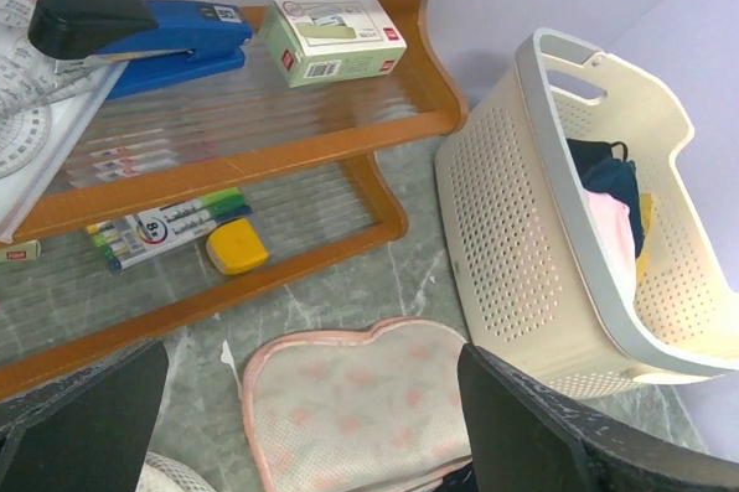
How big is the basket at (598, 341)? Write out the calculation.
Actual span ~ 33.7 cm
Opposite edges: (507, 76), (654, 382)
Span in the image = sqrt((654 - 507)**2 + (382 - 76)**2) = 339 px
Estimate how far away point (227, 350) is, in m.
0.468
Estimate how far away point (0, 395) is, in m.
0.364
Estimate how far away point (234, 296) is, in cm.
46.7
